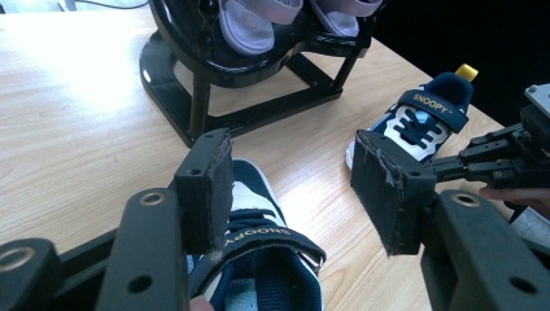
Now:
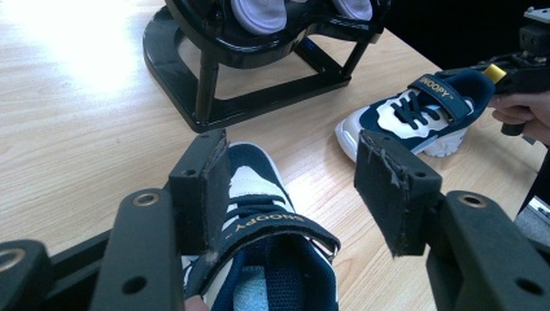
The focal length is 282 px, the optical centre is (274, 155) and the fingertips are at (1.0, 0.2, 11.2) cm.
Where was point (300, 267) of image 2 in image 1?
[289, 279]
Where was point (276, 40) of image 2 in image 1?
[266, 60]
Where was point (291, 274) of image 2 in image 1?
[280, 285]
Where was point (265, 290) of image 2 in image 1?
[255, 302]
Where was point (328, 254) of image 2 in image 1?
[315, 266]
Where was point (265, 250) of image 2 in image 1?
[252, 264]
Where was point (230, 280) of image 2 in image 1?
[218, 294]
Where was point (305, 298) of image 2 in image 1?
[294, 309]
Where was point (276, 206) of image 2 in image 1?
[267, 220]
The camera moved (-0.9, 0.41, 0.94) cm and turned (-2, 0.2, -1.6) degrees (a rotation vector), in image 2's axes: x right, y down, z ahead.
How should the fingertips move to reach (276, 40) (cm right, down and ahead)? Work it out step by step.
Match in image 1: (266, 60)
Lens distortion: small
Without the rotation = (266, 60) rotated by (2, -0.2, 1.6) degrees = (268, 49)
Parallax in y = 49 − 40 = 9 px, too small to triangulate
Depth ≈ 24.6 cm
Right of the camera = (x − centre x) × depth / focal length = (276 − 274) × 24.6 / 282 = 0.2 cm
Down from the camera = (y − centre y) × depth / focal length = (40 − 155) × 24.6 / 282 = -10.0 cm
From the fingertips = (right, down, depth) − fingertips = (0.2, -10.0, 24.6) − (1.0, 0.2, 11.2) = (-0.8, -10.2, 13.4) cm
Between the fingers? no
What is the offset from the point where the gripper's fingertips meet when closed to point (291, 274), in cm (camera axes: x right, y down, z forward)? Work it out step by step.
Match in image 1: (280, 285)
Lens distortion: small
Without the rotation = (280, 285) rotated by (2, -0.2, 1.6) degrees = (275, 273)
Parallax in x = 275 − 291 = -16 px
Pixels from centre = 275 − 274 = 1 px
Depth = (focal length × move right − pixels from centre × move ahead) / parallax = (282 × (-0.9) − 1 × 0.94) / (-16) = (-253.8 − 0.94) / (-16) = -254.74 / (-16) = 15.9 cm
Right of the camera = (x − centre x) × depth / focal length = (291 − 274) × 15.9 / 282 = 1.0 cm
Down from the camera = (y − centre y) × depth / focal length = (274 − 155) × 15.9 / 282 = 6.7 cm
From the fingertips = (right, down, depth) − fingertips = (1.0, 6.7, 15.9) − (1.0, 0.2, 11.2) = (0.0, 6.5, 4.7) cm
Between the fingers? no
